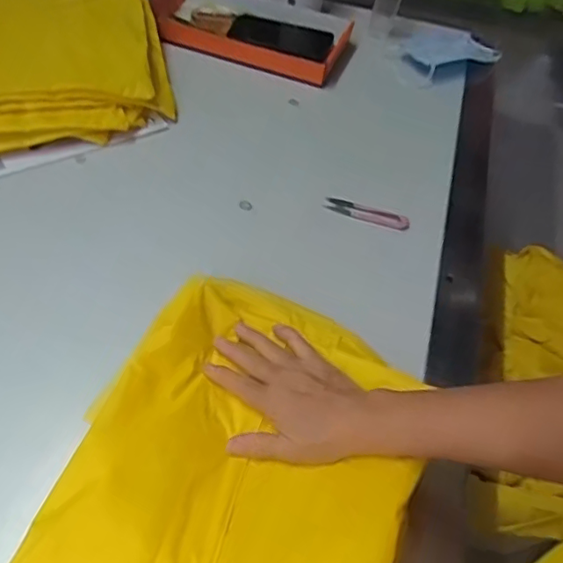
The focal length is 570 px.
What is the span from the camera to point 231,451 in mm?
471

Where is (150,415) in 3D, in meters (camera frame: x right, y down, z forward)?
(-0.108, 0.111, 0.454)

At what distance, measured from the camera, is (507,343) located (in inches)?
50.00

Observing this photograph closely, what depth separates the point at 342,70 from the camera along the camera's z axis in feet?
3.052

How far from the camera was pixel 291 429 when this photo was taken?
47.2cm

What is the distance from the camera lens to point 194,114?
79.6cm

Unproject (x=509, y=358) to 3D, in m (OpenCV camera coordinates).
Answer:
(0.472, 0.165, 1.249)

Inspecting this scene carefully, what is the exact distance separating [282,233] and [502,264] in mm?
761

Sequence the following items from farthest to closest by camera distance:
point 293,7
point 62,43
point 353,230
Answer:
point 293,7 > point 62,43 > point 353,230

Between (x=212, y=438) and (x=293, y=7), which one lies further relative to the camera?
(x=293, y=7)

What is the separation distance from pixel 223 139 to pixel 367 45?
364 mm

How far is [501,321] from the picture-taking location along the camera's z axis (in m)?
1.318

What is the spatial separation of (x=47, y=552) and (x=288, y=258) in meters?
0.469

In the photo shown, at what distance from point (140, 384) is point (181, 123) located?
0.434m

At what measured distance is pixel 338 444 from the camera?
46.0cm

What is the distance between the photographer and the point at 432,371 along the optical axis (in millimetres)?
1311

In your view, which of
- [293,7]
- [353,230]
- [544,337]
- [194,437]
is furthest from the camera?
[544,337]

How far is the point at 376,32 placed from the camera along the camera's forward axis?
3.311 ft

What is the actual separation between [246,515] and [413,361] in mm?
423

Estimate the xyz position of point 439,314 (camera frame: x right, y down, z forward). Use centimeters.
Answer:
(34.7, 7.7, 131.8)

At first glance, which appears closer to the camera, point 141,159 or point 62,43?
point 141,159

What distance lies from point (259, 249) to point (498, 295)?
29.78 inches

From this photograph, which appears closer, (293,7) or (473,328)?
(293,7)
